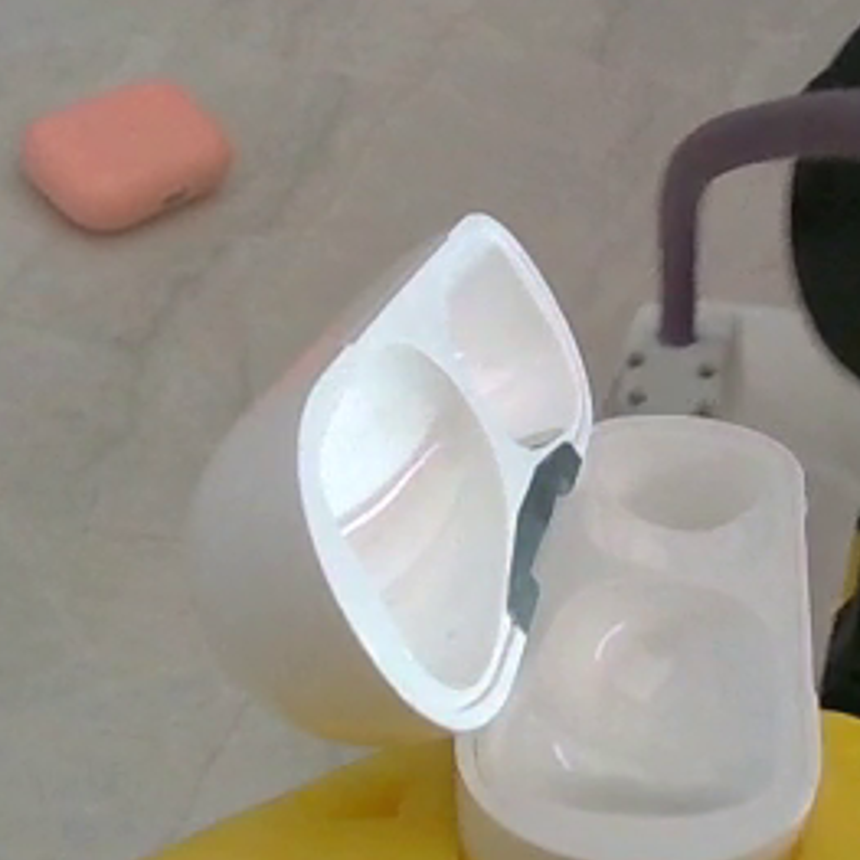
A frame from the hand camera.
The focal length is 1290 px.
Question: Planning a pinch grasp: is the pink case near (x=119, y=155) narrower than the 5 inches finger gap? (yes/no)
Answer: Yes.

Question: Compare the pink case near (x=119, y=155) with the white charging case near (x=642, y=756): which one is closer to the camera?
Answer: It's the white charging case.

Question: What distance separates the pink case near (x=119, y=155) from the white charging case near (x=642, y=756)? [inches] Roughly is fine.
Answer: My estimate is 14 inches.

